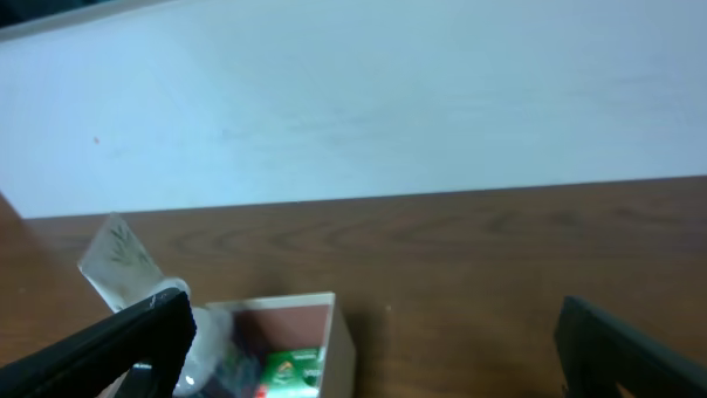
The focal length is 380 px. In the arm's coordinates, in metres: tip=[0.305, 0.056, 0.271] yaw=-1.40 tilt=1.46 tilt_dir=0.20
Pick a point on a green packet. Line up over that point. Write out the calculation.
Green packet: at (290, 376)
Spot straight below the gripper: below the picture
Gap right in the picture ≈ -0.140 m
Gap up in the picture ≈ 0.154 m
Picture right, in the arm's axes = (cos(yaw), sin(yaw)) = (cos(-1.40), sin(-1.40)) = (0.170, -0.985)
Picture up, in the arm's axes = (-sin(yaw), cos(yaw)) = (0.985, 0.170)
Move = gap right × picture right + gap up × picture up = -0.140 × (0.170, -0.985) + 0.154 × (0.985, 0.170) = (0.128, 0.164) m
Target = tip + move = (0.305, 0.056) + (0.128, 0.164) = (0.433, 0.220) m
Length of the move = √(0.128² + 0.164²) = 0.208 m
Already lined up (within 0.02 m)? 0.208 ≥ 0.02, so no
